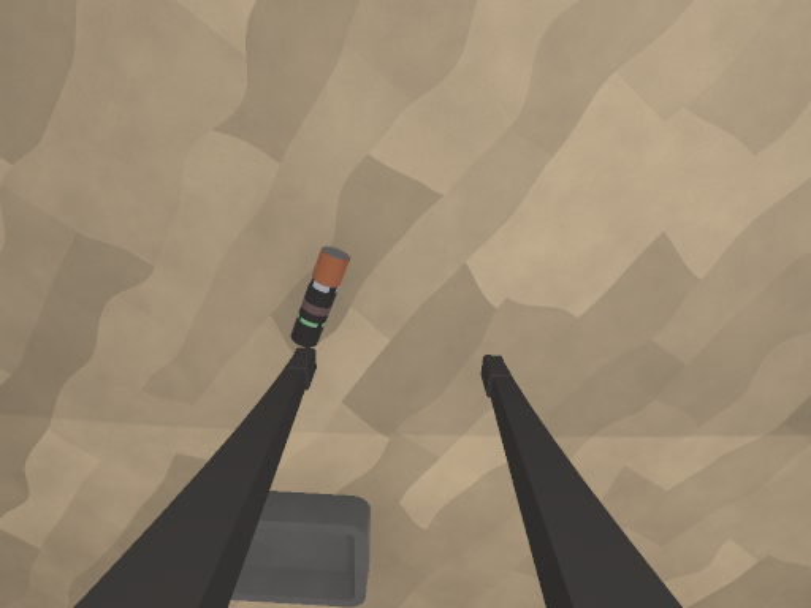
The tray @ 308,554, left of the hand or right of it? Tell me briefly. -> The tray? left.
By how much, and which way, is the battery off to the side of the gripper? Tell me briefly. -> Looks like 3.8 cm left.
Looking at this frame, should the TCP go left to align with point 78,116? Return a boolean. -> True
